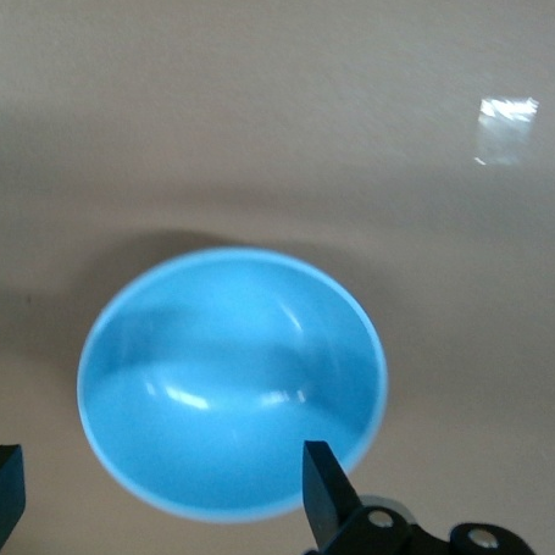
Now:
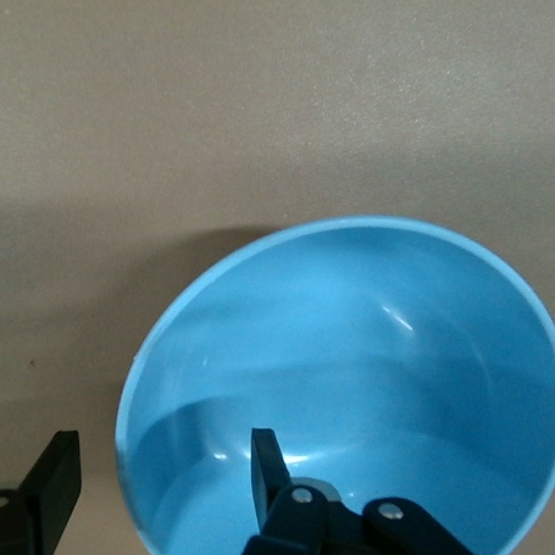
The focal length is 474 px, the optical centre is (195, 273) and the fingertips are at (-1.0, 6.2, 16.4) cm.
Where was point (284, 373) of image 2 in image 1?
[211, 342]
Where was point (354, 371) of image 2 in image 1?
[259, 349]
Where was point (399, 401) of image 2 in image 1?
[286, 372]
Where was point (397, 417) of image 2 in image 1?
[283, 382]
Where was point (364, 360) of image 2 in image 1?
[267, 343]
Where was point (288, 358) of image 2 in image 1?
[215, 332]
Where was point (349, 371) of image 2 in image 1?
[256, 349]
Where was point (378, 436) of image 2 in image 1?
[269, 394]
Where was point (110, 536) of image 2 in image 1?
[61, 435]
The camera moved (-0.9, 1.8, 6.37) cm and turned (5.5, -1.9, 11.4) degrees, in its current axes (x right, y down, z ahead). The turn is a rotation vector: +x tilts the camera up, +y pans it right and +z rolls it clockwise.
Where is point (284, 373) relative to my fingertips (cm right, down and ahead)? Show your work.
Match in image 1: (211, 342)
Lens distortion: small
Corrected for the turn = (211, 342) rotated by (-5.5, 1.9, -11.4) degrees = (245, 383)
Parallax in x = 245 - 284 = -39 px
Pixels from centre = 245 - 195 = 50 px
Depth = (focal length * move right - pixels from centre * move ahead) / parallax = (474 * (-0.9) - 50 * 6.37) / (-39) = (-426.6 - 318.5) / (-39) = -745.1 / (-39) = 19.1 cm
Right of the camera = (x - centre x) * depth / focal length = (284 - 195) * 19.1 / 474 = 3.6 cm
Down from the camera = (y - centre y) * depth / focal length = (373 - 273) * 19.1 / 474 = 4.0 cm
From the fingertips = (right, down, depth) - fingertips = (3.6, 4.0, 19.1) - (-1.0, 6.2, 16.4) = (4.6, -2.2, 2.7) cm
Between the fingers? no
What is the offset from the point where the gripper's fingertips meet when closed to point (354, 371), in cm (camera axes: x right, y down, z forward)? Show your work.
Match in image 1: (259, 349)
Lens distortion: small
Corrected for the turn = (259, 349) rotated by (-5.5, 1.9, -11.4) degrees = (295, 381)
Parallax in x = 295 - 354 = -59 px
Pixels from centre = 295 - 195 = 100 px
Depth = (focal length * move right - pixels from centre * move ahead) / parallax = (474 * (-0.9) - 100 * 6.37) / (-59) = (-426.6 - 637) / (-59) = -1063.6 / (-59) = 18.0 cm
Right of the camera = (x - centre x) * depth / focal length = (354 - 195) * 18.0 / 474 = 6.0 cm
Down from the camera = (y - centre y) * depth / focal length = (371 - 273) * 18.0 / 474 = 3.7 cm
From the fingertips = (right, down, depth) - fingertips = (6.0, 3.7, 18.0) - (-1.0, 6.2, 16.4) = (7.0, -2.5, 1.6) cm
Between the fingers? no
